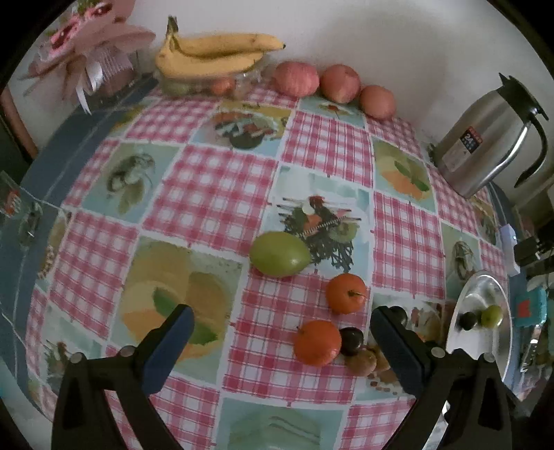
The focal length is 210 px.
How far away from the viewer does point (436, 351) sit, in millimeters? 61mm
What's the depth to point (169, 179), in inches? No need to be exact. 9in
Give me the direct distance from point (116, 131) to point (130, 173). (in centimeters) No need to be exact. 13cm
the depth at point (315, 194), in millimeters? 237mm
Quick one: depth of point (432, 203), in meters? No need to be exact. 0.27m
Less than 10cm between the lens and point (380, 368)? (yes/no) no
